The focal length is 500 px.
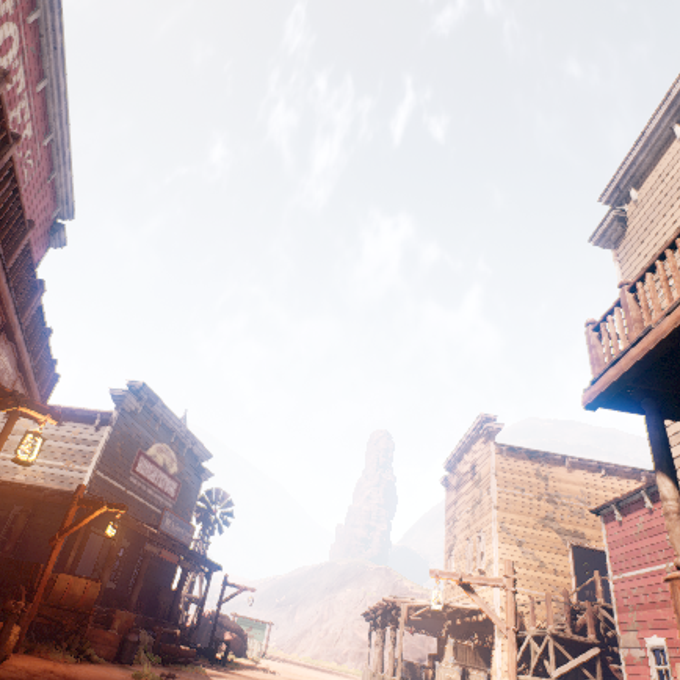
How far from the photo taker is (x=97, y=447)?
61.9ft

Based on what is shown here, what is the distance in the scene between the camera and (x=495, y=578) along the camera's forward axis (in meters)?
10.6

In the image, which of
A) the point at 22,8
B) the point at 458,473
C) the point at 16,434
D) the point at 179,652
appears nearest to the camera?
the point at 22,8

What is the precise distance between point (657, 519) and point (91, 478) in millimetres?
18522

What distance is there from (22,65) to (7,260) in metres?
7.37

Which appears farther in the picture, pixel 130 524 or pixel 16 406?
pixel 130 524

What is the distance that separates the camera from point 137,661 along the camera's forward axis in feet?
46.9

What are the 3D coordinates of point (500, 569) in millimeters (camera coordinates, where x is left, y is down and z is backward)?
(-6716, 9683, -23529)

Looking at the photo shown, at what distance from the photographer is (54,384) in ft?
42.8

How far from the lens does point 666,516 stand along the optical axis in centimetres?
629

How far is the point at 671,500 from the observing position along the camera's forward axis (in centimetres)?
630

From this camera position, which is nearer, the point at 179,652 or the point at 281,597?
the point at 179,652

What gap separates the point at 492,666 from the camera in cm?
2236

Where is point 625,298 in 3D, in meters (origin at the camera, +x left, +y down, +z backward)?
(-3.62, -0.59, -6.79)

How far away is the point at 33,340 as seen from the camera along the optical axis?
9.93 m

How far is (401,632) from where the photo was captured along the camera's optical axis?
2193cm

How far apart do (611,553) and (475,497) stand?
9840mm

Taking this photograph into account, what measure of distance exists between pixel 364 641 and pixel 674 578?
65.1 metres

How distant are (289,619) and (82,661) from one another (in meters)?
71.6

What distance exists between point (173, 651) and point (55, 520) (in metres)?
6.04

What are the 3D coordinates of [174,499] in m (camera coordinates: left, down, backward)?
(8.36, 7.72, -25.11)

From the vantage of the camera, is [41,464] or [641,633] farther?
[41,464]

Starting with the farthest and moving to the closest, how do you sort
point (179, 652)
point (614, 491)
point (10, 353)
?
point (614, 491) > point (179, 652) > point (10, 353)
